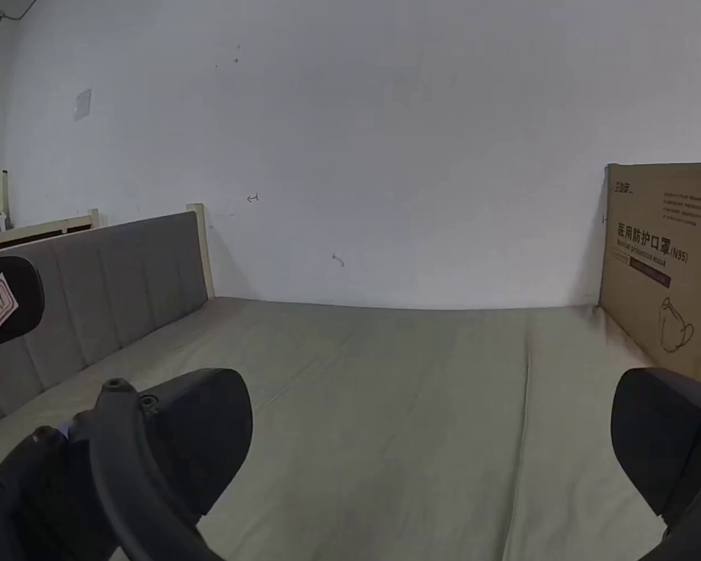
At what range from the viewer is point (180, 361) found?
830mm

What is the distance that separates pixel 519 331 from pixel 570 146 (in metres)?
0.614

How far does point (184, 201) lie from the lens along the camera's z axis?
4.264ft

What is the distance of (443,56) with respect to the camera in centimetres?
83.4

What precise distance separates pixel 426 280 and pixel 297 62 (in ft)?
2.958

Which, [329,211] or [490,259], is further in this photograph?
[329,211]

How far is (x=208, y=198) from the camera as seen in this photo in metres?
1.255

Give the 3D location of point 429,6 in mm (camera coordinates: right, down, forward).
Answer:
(214, -898, 785)

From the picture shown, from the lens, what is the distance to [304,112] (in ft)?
3.381

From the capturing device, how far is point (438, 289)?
1077mm

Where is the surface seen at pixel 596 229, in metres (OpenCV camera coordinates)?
(0.807, -0.144, 0.852)

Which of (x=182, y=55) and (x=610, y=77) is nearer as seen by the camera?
(x=610, y=77)

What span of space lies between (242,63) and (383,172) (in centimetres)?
72.6

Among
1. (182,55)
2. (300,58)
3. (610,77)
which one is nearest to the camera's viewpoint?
(610,77)

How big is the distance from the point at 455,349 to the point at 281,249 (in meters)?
0.720

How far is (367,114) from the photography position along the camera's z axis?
0.969m

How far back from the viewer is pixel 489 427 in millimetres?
527

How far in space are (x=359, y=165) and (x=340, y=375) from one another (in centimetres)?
66.1

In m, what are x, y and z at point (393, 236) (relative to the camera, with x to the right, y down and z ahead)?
(0.141, -0.146, 1.067)

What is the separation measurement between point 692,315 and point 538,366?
379 millimetres

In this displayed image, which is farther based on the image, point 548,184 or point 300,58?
point 300,58

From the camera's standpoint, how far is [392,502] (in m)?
0.413

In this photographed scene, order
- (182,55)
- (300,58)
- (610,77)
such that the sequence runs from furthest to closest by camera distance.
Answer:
(182,55), (300,58), (610,77)
